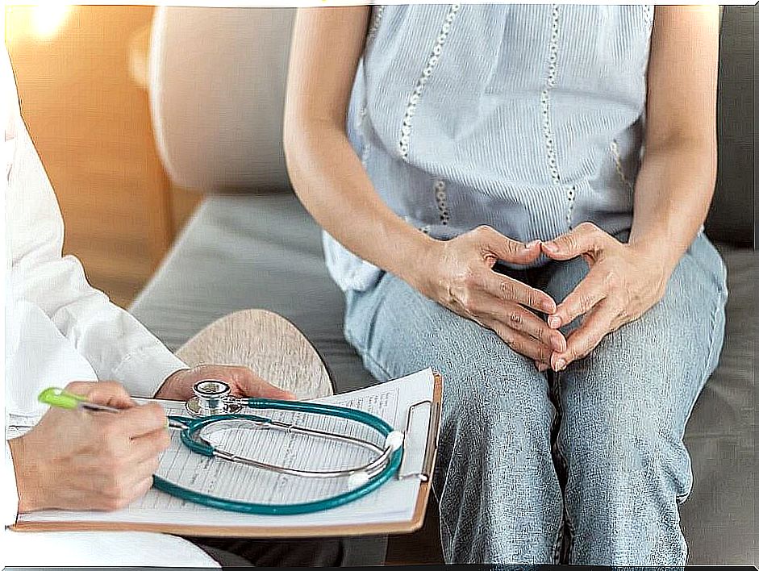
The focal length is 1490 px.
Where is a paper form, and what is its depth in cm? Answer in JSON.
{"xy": [283, 453], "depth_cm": 107.0}
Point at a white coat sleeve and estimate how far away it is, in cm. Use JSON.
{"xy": [72, 286], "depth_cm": 117.9}
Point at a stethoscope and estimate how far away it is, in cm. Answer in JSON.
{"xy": [231, 408], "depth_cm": 110.6}
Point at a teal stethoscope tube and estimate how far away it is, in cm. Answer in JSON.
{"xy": [279, 507], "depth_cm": 100.1}
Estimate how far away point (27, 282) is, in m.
1.151
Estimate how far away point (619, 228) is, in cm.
130.4
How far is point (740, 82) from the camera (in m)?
1.309
